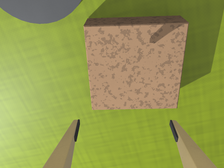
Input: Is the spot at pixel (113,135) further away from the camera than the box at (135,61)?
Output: yep
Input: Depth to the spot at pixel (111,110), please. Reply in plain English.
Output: The camera is separated from the spot at pixel (111,110) by 24.4 cm.
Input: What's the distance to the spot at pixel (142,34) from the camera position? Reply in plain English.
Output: The estimated depth of the spot at pixel (142,34) from the camera is 17.1 cm.
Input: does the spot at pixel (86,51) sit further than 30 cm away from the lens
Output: nope
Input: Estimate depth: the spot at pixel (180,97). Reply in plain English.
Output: The z-distance from the camera to the spot at pixel (180,97) is 23.4 cm.
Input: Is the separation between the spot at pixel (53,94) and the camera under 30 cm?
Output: yep
